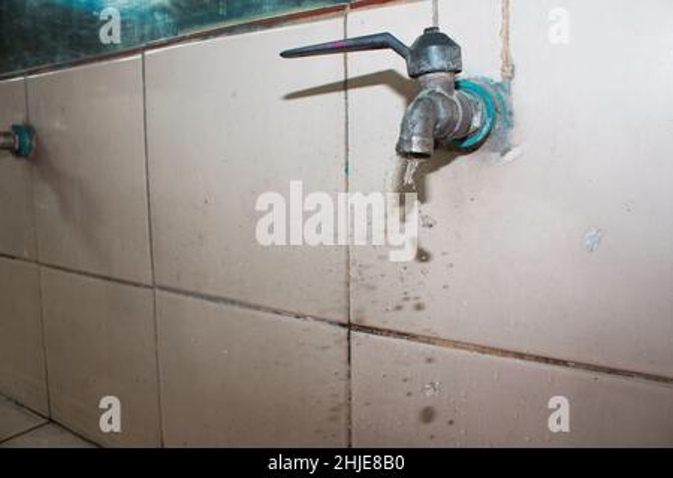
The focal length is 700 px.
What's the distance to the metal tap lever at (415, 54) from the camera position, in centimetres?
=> Maybe 40.7 centimetres.
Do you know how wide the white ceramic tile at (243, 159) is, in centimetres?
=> I'd say 20.7 centimetres.
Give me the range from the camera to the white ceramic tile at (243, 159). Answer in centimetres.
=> Close to 54.7 centimetres.
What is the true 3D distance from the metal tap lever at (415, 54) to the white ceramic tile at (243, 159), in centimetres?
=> Roughly 18.9 centimetres in a straight line.
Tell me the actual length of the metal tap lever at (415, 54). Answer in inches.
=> That's around 4.0 inches.
